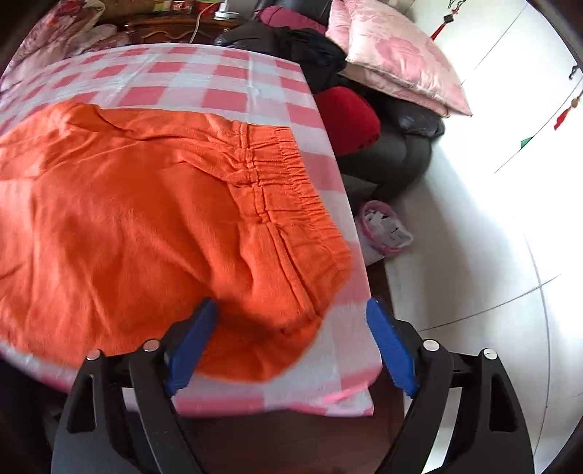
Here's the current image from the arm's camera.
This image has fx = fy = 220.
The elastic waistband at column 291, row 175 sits 157 millimetres from the camera.
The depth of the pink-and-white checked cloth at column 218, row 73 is 269 millimetres.
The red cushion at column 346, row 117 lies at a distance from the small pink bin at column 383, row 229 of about 435 millimetres.
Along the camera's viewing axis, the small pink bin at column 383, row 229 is 789 millimetres out.
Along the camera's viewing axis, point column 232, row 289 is 111 millimetres out.
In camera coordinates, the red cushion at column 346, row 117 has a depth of 528 millimetres.
